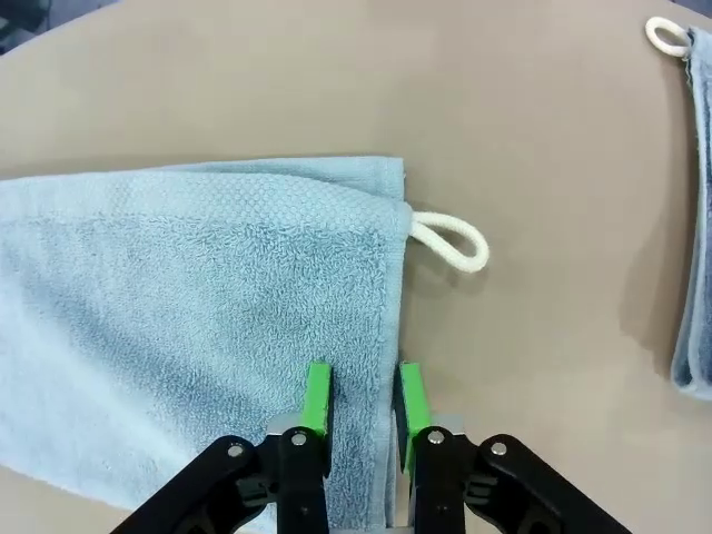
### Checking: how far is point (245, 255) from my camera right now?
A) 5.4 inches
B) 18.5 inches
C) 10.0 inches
A)

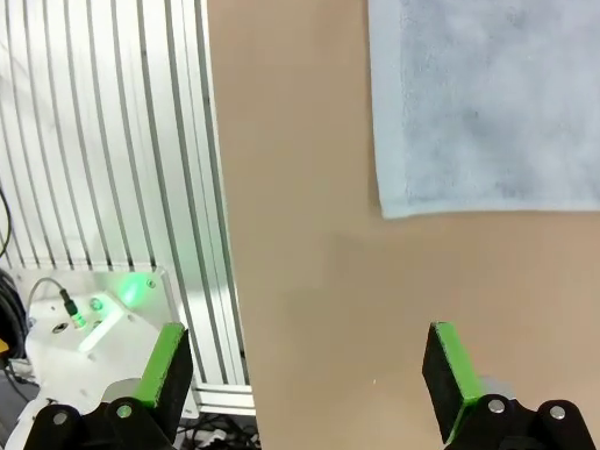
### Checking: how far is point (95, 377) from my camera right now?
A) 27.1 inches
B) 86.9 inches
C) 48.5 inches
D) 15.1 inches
D)

